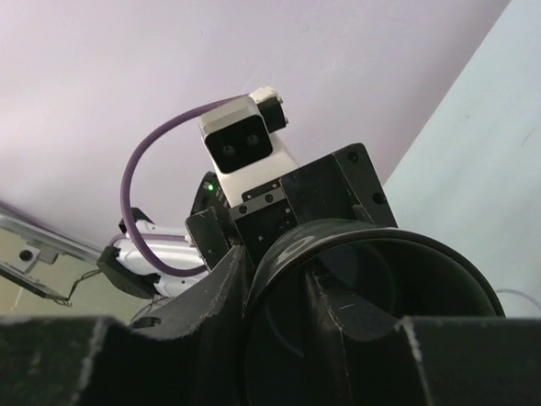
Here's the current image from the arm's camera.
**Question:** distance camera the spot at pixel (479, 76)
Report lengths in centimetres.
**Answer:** I'd estimate 60.4 cm.

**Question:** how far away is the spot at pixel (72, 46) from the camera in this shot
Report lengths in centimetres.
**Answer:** Depth: 63.3 cm.

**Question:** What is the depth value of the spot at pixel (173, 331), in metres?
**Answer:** 0.065 m.

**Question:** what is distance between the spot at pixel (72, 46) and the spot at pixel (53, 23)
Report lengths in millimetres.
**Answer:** Roughly 42 mm.

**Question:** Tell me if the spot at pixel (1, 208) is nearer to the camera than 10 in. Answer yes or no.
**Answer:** no

